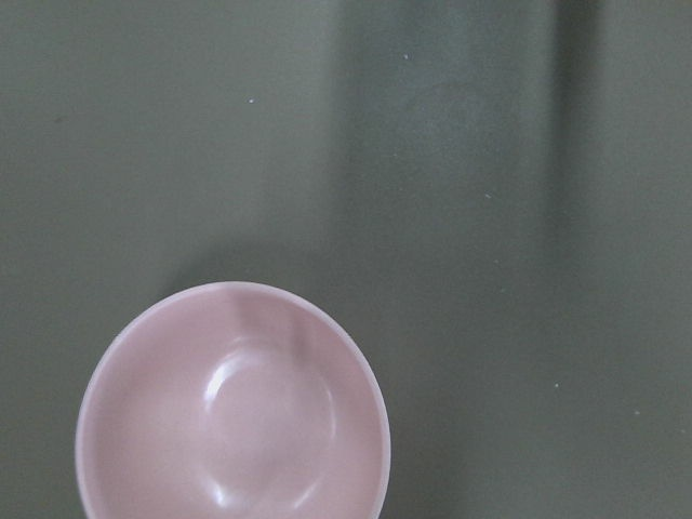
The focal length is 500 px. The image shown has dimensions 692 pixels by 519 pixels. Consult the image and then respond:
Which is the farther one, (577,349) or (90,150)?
(90,150)

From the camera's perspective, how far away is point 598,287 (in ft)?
0.939

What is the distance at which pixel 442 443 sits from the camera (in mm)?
285

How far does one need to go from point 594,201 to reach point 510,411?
131 millimetres

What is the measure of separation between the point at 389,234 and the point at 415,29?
0.129 meters

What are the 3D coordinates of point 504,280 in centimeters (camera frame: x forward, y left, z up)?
(29.1, -9.2, -1.3)

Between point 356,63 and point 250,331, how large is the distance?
176mm

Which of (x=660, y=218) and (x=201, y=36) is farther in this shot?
(x=201, y=36)

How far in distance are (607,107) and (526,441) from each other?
201 millimetres

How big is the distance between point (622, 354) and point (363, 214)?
0.549ft

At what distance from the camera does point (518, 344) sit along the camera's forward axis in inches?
11.29

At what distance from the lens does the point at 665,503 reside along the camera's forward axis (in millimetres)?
273

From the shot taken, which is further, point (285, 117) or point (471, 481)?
point (285, 117)

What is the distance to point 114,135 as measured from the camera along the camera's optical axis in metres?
0.319

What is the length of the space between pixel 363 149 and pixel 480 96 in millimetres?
77

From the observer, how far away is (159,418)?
25.6 centimetres

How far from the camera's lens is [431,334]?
0.291 meters

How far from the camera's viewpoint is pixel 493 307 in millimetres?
290

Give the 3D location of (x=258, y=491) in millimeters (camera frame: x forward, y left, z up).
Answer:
(267, 47, -125)

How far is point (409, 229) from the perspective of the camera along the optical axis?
298mm

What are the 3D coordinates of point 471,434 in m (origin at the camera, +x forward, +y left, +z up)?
(0.284, -0.072, -0.101)
